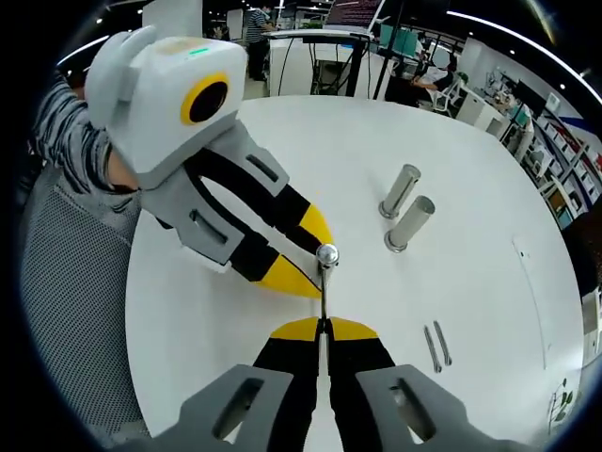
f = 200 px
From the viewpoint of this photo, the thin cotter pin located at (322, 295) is 128 millimeters away.
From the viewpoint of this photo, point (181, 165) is 91 millimeters away.
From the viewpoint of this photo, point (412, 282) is 174 millimeters away.
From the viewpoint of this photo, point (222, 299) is 151 millimeters away.
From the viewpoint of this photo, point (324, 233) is 139 millimeters away.
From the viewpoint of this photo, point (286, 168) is 241 millimeters away.
